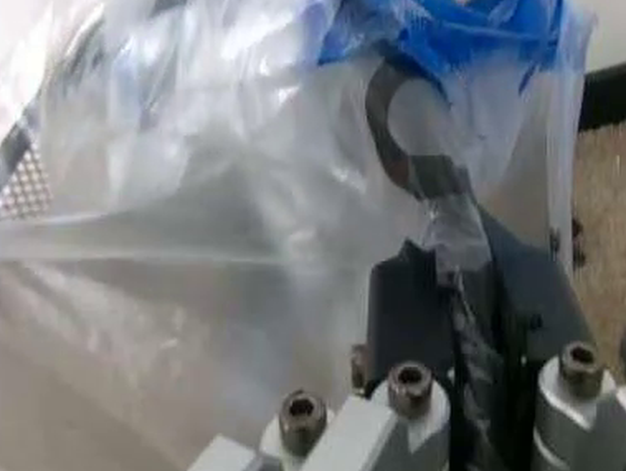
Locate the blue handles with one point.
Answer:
(440, 2)

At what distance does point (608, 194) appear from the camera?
468mm

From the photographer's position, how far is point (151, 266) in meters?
0.185

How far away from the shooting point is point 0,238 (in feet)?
0.645

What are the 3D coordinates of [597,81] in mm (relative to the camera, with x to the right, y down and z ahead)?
(273, -111, 483)

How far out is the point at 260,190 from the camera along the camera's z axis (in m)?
0.159

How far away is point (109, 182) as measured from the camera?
0.187m

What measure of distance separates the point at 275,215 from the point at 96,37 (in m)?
0.073

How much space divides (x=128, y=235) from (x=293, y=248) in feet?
0.203

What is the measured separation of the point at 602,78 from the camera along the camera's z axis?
18.96 inches

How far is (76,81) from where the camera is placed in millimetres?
187

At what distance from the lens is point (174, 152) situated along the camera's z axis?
0.566 feet

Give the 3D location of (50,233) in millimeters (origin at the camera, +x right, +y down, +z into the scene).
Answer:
(-87, 0, 194)
